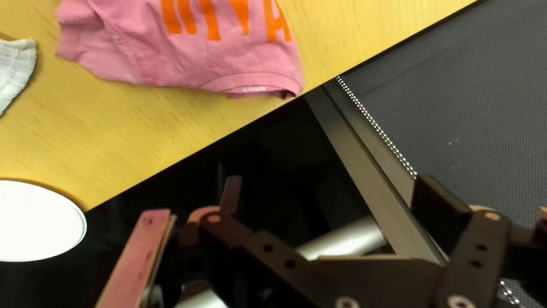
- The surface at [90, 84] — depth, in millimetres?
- Estimated at 328 millimetres.
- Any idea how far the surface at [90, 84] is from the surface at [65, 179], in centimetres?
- My estimate is 15.0 centimetres.
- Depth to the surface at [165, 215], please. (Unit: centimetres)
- That's 11.2 centimetres.
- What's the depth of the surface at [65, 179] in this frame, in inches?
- That's 15.9 inches.
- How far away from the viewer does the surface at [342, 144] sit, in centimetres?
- It's 36.6 centimetres away.
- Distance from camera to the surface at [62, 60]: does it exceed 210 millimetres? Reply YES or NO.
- YES
